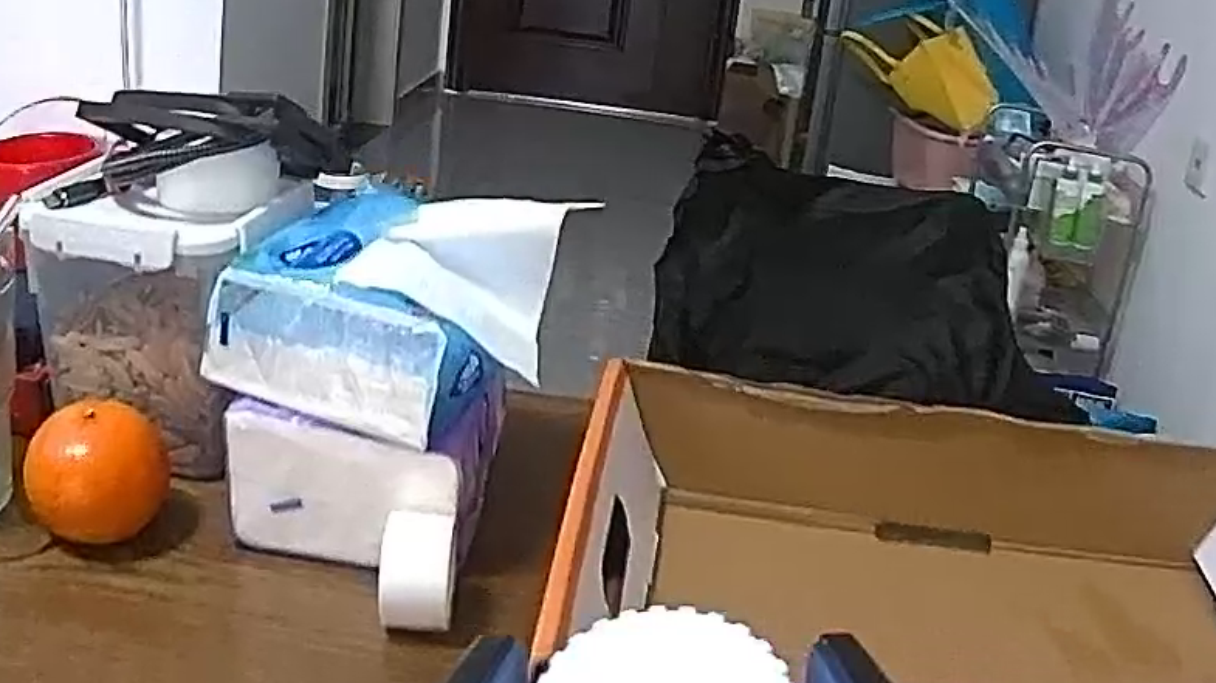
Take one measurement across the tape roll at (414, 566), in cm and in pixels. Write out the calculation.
Physical span ≈ 4.5 cm
Edge pixels: (414, 630), (417, 512)
Span in pixels = √((417 − 414)² + (630 − 512)²) = 118 px
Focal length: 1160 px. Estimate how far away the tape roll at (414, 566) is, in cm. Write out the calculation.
Distance from the camera = focal length × physical span / span in pixels = 1160 × 4.5 / 118 = 44.2 cm
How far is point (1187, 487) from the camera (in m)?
0.535
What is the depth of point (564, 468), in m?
0.573
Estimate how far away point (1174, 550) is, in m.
0.549
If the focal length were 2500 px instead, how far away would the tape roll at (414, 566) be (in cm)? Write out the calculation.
Distance from the camera = focal length × physical span / span in pixels = 2500 × 4.5 / 118 = 95.3 cm
